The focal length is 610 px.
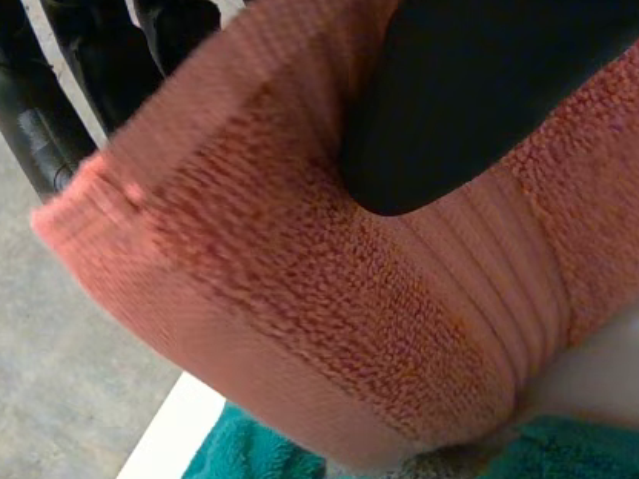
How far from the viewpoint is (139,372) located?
1.994 feet

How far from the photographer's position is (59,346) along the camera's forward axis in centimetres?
57.8

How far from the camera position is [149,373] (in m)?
0.612

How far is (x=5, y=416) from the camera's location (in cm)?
56.7

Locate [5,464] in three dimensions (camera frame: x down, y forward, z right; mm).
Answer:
(227, 573, -314)

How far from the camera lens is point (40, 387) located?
576 millimetres

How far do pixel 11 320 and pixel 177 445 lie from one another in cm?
20.9

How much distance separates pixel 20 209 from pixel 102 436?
9.72 inches

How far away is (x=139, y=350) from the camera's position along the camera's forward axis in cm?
60.6

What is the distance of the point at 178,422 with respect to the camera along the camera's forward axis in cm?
54.5

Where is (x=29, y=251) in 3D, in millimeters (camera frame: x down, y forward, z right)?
(11, 558, -281)

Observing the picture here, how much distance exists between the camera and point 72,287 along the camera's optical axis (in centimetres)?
57.7

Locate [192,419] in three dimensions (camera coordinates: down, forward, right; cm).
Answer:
(15.7, 51.5, -11.0)

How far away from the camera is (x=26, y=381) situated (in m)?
0.571
